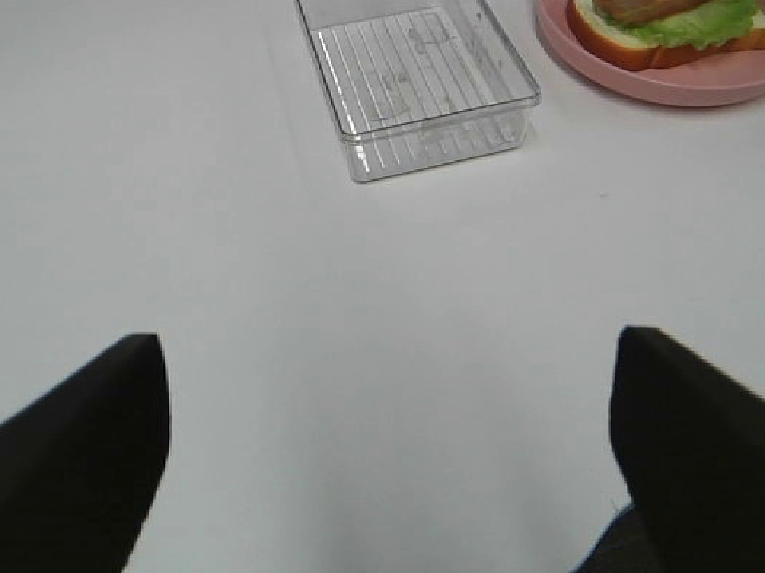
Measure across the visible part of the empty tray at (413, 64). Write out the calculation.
Real size ≈ 13.4 cm
Edges: (324, 87), (501, 28)
Size in pixels = √((501 - 324)² + (87 - 28)²) = 187 px
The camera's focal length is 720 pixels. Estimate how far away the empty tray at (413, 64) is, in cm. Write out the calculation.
Depth = focal length × real size / size in pixels = 720 × 13.4 / 187 = 51.6 cm
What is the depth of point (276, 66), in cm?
55.6
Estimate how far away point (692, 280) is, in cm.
42.0
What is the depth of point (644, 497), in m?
0.110
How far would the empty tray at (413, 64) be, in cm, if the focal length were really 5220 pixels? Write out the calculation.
Depth = focal length × real size / size in pixels = 5220 × 13.4 / 187 = 374.1 cm
